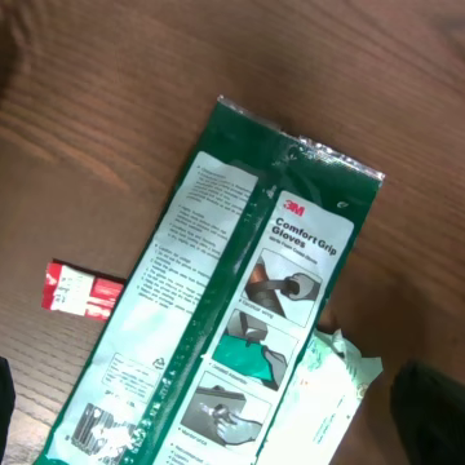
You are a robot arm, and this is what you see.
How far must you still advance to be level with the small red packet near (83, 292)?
~18cm
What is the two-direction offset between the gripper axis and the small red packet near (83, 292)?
Left: 8cm / down: 10cm
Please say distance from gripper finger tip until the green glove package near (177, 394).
~20cm
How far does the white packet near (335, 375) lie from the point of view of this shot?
~29cm
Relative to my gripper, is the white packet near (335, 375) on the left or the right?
Right
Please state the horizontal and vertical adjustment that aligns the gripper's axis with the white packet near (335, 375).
Right: 10cm / down: 15cm
